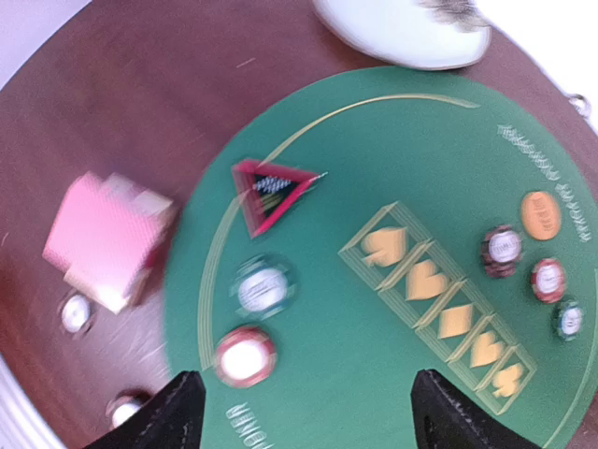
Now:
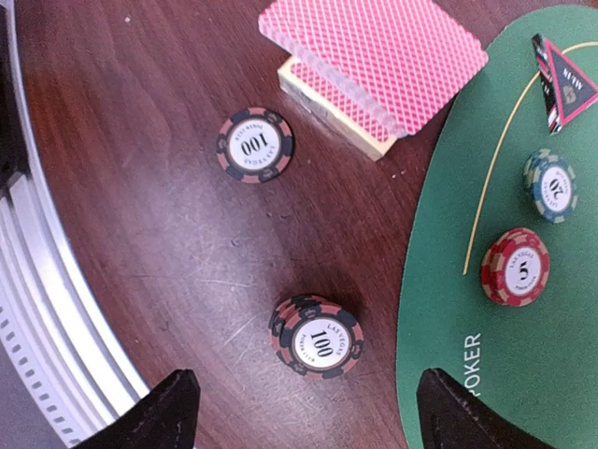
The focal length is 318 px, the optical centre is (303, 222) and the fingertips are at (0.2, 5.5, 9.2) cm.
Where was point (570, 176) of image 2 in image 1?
[282, 270]
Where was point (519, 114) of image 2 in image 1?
[231, 232]
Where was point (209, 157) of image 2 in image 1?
[56, 328]
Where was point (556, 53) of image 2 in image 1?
[248, 172]
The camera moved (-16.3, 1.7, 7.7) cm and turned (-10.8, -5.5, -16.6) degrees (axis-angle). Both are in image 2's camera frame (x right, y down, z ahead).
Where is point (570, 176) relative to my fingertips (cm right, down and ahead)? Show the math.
Same point in image 1: (282, 270)
Lens distortion: too large to triangulate
Depth by eye ≈ 14.4 cm
Right of the camera ≈ 16.2 cm
Down from the camera ≈ -2.8 cm
Offset = (right, down, depth) − fingertips = (16.2, -2.8, 14.4) − (0.2, 5.5, 9.2) = (16.0, -8.3, 5.2) cm
If I closed now, would that point be between the fingertips? no
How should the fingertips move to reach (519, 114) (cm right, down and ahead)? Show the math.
Same point in image 1: (231, 232)
Lens distortion: too large to triangulate
Depth by eye ≈ 15.4 cm
Right of the camera ≈ 13.1 cm
Down from the camera ≈ -6.5 cm
Offset = (right, down, depth) − fingertips = (13.1, -6.5, 15.4) − (0.2, 5.5, 9.2) = (12.9, -12.0, 6.2) cm
If I closed now, would that point be between the fingertips? no
